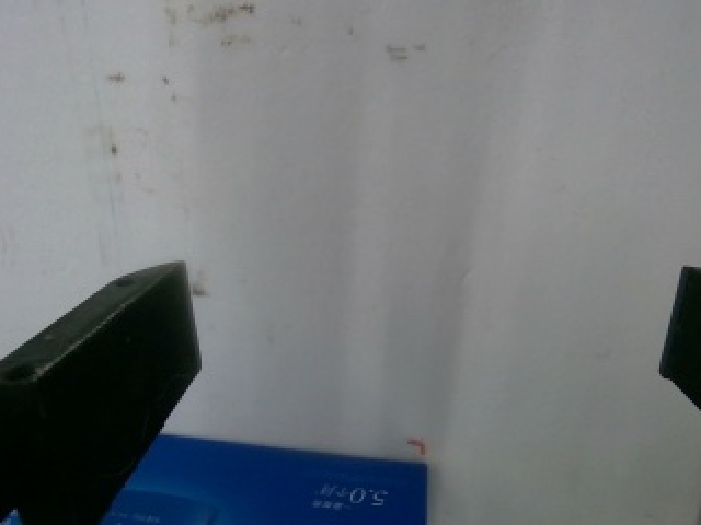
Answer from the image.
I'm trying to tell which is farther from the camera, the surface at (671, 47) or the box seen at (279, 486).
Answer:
The box seen at (279, 486)
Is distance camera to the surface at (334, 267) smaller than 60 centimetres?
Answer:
Yes
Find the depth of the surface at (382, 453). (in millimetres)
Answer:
247 millimetres
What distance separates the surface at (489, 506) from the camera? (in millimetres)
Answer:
246 millimetres
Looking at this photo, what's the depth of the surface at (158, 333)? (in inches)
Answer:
3.4 inches
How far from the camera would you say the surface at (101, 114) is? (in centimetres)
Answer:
22.5 centimetres
